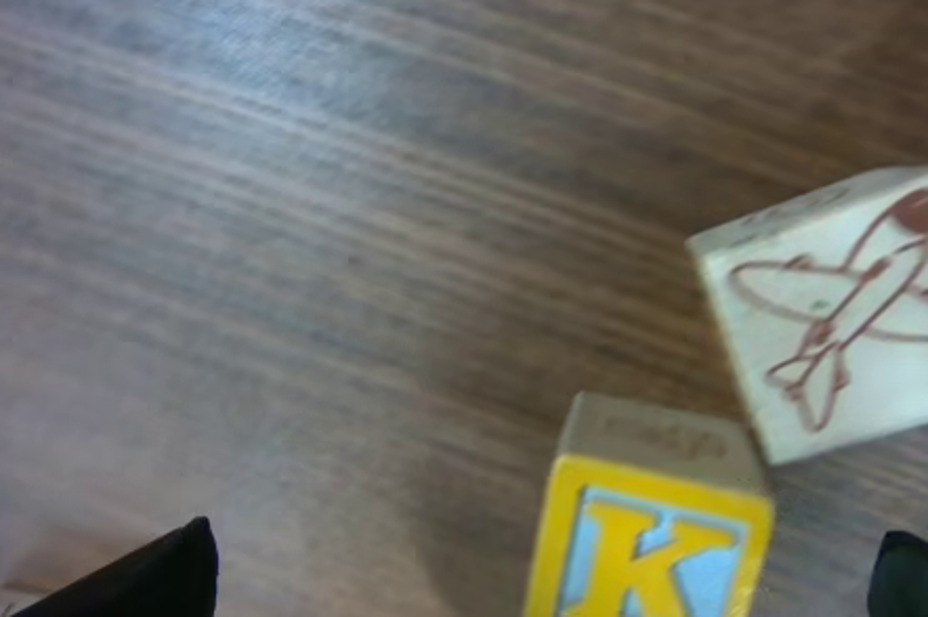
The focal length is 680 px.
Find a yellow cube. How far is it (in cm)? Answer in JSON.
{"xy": [660, 504], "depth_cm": 9.0}
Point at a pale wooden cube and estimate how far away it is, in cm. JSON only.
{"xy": [847, 282], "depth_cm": 8.2}
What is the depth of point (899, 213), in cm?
8.0
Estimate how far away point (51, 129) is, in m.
0.127
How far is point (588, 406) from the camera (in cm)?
11.4
